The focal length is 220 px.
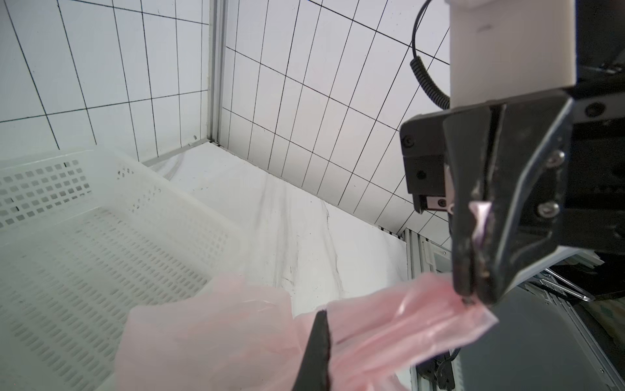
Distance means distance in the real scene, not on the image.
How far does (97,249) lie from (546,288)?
3.732 feet

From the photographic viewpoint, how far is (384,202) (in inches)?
27.12

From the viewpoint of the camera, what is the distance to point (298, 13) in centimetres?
52.8

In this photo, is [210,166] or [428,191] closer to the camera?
[428,191]

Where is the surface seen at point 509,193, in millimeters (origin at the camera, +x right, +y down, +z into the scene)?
(62, -1, 73)

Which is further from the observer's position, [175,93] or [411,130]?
[175,93]

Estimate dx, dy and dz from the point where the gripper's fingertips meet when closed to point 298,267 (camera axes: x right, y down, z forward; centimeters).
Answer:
(-5.4, 9.0, 37.3)

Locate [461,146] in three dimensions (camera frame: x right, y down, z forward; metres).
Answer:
(0.059, -0.020, 0.094)

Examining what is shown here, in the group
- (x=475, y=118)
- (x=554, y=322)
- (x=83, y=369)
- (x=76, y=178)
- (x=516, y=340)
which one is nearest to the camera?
(x=475, y=118)

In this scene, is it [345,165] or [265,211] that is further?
[345,165]

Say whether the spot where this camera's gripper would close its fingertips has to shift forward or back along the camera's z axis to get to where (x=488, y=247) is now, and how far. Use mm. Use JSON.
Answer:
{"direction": "back", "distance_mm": 26}

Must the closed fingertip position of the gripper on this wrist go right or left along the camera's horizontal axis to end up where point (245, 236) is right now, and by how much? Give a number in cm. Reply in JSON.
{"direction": "left", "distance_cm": 12.5}

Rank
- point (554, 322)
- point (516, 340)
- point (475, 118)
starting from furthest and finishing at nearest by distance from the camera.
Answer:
point (554, 322)
point (516, 340)
point (475, 118)

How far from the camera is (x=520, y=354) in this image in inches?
19.31

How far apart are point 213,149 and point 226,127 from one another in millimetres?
93

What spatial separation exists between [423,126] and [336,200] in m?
0.605

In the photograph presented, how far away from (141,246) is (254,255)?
7.52 inches

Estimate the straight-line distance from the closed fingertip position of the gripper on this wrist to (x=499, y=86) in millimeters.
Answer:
134

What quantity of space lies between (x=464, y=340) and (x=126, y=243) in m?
0.488

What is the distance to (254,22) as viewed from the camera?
0.564 metres

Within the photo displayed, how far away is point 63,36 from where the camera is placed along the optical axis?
0.341 meters

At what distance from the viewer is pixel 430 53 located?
492 mm

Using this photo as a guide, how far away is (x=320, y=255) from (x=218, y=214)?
0.247m

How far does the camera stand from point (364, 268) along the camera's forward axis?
0.530 metres

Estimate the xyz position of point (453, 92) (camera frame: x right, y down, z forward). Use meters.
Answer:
(0.074, -0.056, 0.125)

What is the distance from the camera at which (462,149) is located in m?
0.093

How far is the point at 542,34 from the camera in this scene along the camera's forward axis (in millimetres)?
93
